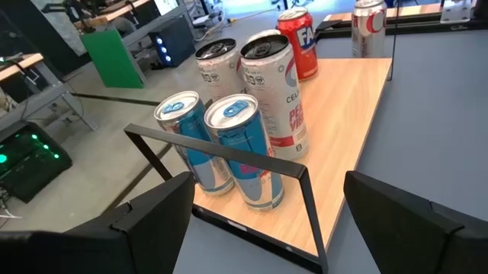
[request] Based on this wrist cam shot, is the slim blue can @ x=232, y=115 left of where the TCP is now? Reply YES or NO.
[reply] YES
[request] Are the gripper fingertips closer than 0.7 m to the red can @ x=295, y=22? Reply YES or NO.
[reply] YES
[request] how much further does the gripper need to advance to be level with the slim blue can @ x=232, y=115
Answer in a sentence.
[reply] Ignoring sideways offset, the slim blue can @ x=232, y=115 is ahead of the fingertips along the approach axis by 0.120 m.
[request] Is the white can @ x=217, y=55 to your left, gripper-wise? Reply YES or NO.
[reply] YES
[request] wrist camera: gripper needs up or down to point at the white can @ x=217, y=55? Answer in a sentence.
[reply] Pointing the TCP at the white can @ x=217, y=55 means moving it in the image up.
